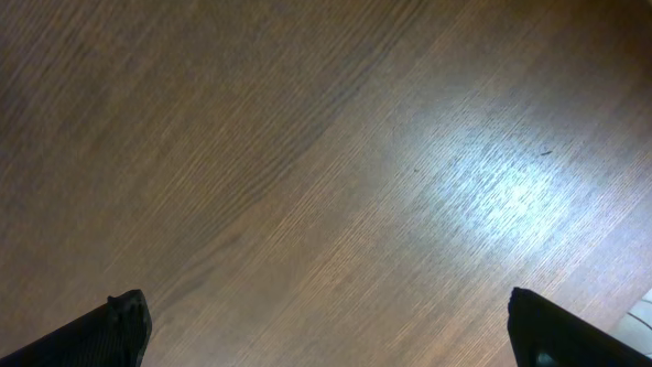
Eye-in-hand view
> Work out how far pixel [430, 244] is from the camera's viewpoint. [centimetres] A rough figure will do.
approx. 33cm
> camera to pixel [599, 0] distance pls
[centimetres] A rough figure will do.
approx. 30cm
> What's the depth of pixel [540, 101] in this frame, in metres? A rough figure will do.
approx. 0.31m
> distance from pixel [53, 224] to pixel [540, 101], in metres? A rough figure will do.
approx. 0.42m
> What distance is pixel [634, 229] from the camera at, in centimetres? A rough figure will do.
approx. 36cm
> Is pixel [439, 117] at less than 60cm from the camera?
yes
